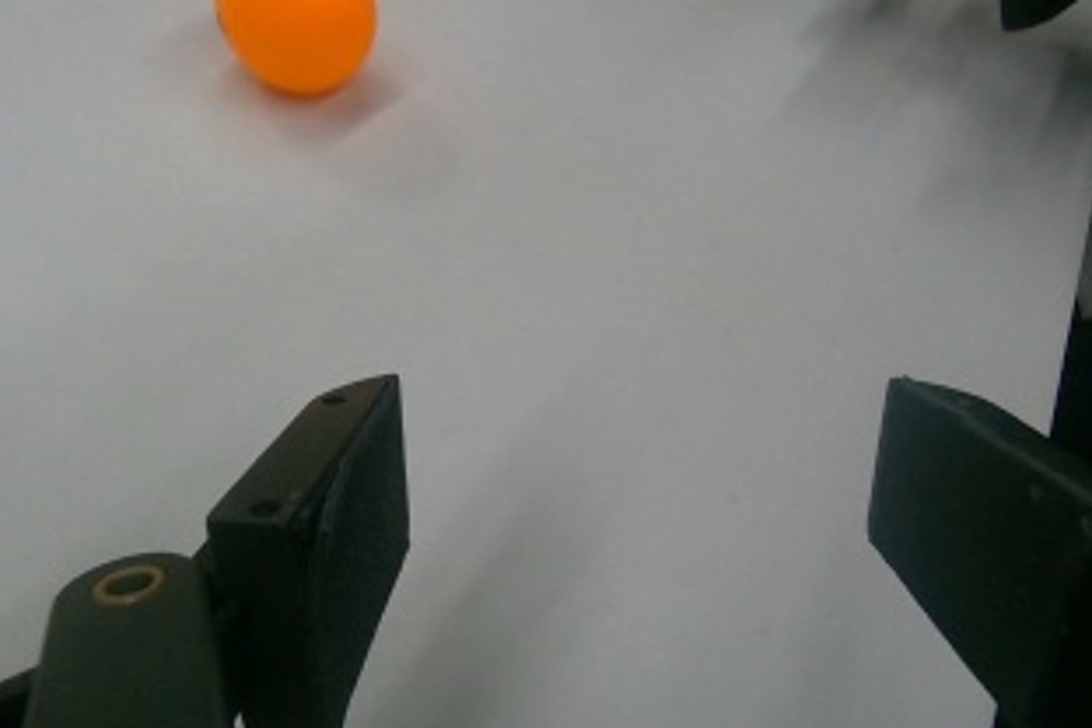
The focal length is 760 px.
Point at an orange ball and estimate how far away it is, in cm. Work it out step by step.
Location: (299, 40)
Edges: (232, 47), (369, 47)
Span in pixels = 369 - 232 = 137 px
Actual span ~ 3.4 cm
Depth = focal length * actual span / span in pixels = 760 * 3.4 / 137 = 18.9 cm
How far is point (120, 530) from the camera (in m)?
0.142
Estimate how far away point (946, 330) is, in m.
0.217
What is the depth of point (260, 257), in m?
0.181
